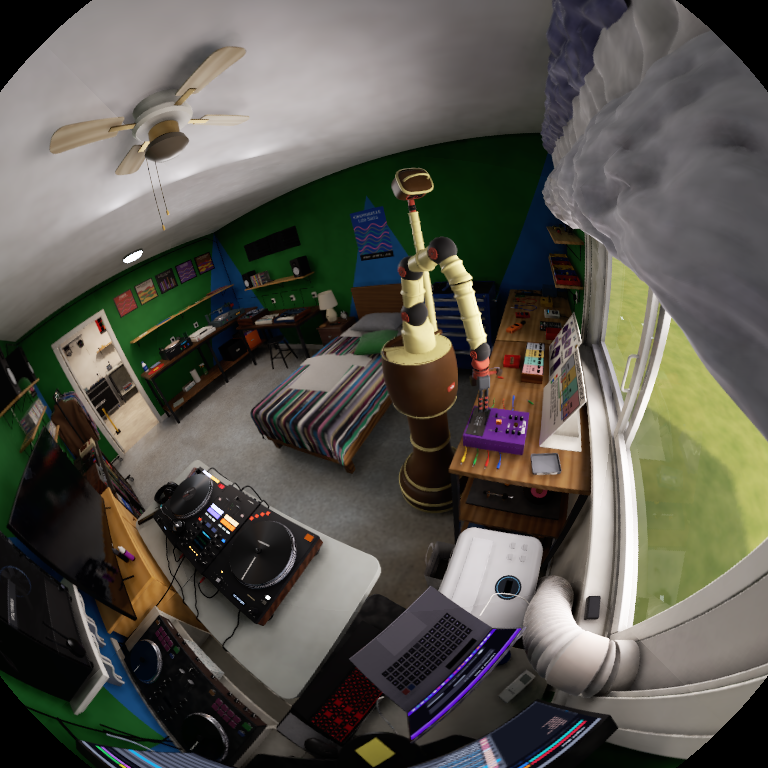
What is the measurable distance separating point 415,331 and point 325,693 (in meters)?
1.508

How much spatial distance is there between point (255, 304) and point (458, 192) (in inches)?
155.03

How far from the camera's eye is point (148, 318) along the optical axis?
349.4 centimetres

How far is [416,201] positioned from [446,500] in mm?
2843

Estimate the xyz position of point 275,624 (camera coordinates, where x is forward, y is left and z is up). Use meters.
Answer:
(0.779, 0.410, -0.908)

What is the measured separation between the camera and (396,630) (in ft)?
2.094

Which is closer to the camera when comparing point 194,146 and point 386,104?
point 194,146

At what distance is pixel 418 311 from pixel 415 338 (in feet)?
0.421

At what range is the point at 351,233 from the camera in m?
3.218

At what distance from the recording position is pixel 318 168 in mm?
2360

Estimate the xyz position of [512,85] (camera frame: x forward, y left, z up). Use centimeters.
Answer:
(81.7, -66.3, 154.0)

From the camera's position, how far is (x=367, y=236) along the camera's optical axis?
3.155 meters

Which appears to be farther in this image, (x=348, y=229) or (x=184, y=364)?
(x=184, y=364)

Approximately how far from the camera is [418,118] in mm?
1379

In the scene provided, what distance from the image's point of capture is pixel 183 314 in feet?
13.309

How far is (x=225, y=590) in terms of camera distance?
82.5cm

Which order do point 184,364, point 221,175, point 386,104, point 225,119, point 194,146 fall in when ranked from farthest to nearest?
point 184,364 > point 221,175 > point 386,104 > point 194,146 > point 225,119

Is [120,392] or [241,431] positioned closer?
[241,431]

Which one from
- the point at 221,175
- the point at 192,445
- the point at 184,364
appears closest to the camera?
the point at 221,175

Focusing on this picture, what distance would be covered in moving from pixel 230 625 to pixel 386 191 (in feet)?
12.162

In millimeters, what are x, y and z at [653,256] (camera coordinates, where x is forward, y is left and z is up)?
(120, -178, 84)

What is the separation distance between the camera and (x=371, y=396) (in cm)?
243.2

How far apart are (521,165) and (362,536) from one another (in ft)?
11.201
